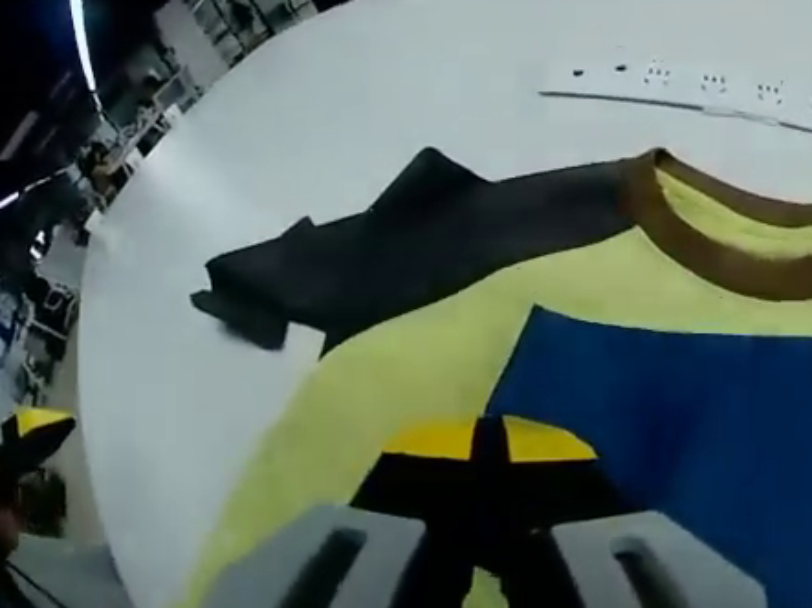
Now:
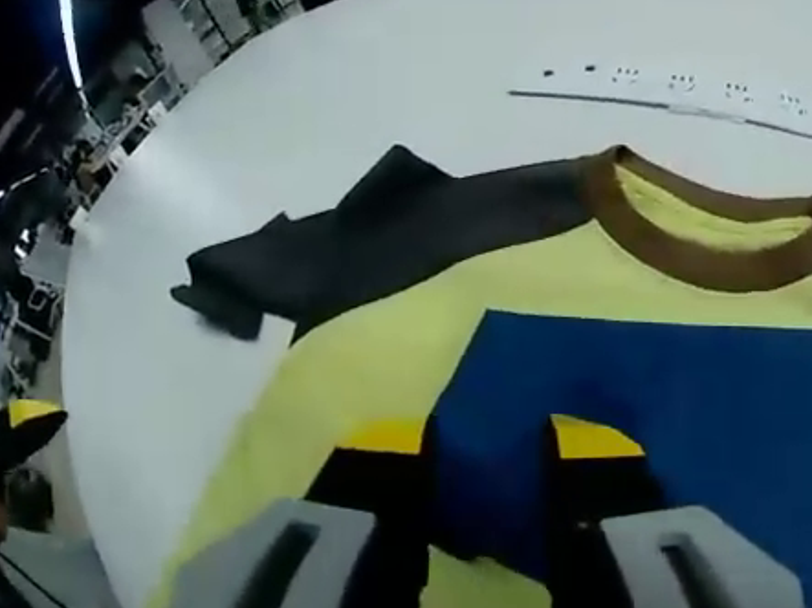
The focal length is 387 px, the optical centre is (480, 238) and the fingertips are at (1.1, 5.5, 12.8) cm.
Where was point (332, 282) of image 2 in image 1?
[364, 290]
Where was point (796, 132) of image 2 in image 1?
out of view
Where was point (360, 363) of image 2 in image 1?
[397, 375]
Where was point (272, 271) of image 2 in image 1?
[298, 278]
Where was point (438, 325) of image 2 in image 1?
[480, 333]
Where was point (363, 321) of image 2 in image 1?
[400, 330]
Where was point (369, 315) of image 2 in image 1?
[405, 325]
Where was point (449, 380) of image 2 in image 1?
[494, 387]
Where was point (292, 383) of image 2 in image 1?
[323, 393]
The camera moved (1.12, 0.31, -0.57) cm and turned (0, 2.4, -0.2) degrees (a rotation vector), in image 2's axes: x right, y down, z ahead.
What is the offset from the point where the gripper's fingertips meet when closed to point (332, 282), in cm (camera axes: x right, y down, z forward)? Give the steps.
In image 1: (364, 290)
Lens distortion: too large to triangulate
Depth ~ 20.0 cm
Right of the camera ~ -8.1 cm
Down from the camera ~ 2.4 cm
From the fingertips = (right, down, depth) - fingertips = (-8.1, 2.4, 20.0) - (1.1, 5.5, 12.8) = (-9.2, -3.1, 7.2) cm
Is that point where the fingertips would close? no
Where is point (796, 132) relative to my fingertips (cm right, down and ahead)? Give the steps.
In image 1: out of view, so can't triangulate
Depth ~ 17.7 cm
Right of the camera ~ 20.0 cm
Down from the camera ~ -6.7 cm
From the fingertips = (right, down, depth) - fingertips = (20.0, -6.7, 17.7) - (1.1, 5.5, 12.8) = (18.9, -12.2, 4.9) cm
Is that point where the fingertips would close? no
